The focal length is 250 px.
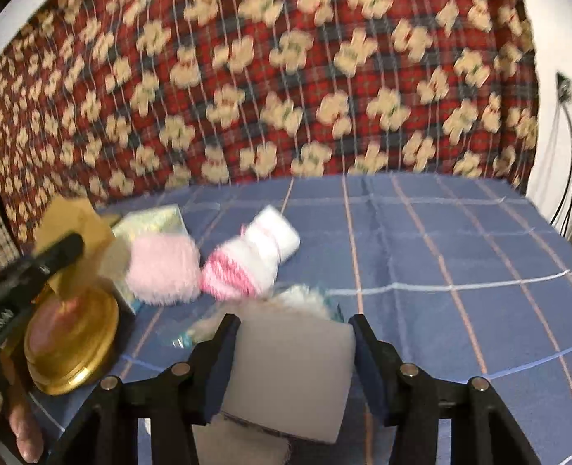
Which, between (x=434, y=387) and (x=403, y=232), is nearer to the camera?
(x=434, y=387)

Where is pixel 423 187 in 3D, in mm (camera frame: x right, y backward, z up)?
(224, -370, 78)

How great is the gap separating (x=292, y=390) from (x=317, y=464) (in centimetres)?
6.4

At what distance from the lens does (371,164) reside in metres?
0.438

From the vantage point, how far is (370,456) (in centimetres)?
9.1

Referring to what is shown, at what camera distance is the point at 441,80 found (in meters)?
0.320

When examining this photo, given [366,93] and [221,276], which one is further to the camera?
[366,93]

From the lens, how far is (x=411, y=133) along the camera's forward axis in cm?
38.8

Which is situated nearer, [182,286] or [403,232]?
[182,286]

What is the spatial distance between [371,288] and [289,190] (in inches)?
9.91

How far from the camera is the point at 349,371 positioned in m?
0.092

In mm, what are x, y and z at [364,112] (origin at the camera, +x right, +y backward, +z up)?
(133, -388, 209)

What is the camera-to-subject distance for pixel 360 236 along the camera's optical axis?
27.4 cm

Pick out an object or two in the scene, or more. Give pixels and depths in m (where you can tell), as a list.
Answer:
- pink-and-white sock (253, 259): 0.204 m
- clear plastic packet (302, 296)
- frayed grey cloth (245, 453): 0.083 m
- pink fluffy ball (164, 267): 0.202 m
- grey sponge block (290, 366): 0.094 m

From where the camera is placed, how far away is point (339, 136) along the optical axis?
1.379ft

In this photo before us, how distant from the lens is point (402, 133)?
1.288 ft

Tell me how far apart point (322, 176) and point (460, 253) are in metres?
0.286

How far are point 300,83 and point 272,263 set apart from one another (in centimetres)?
32.1
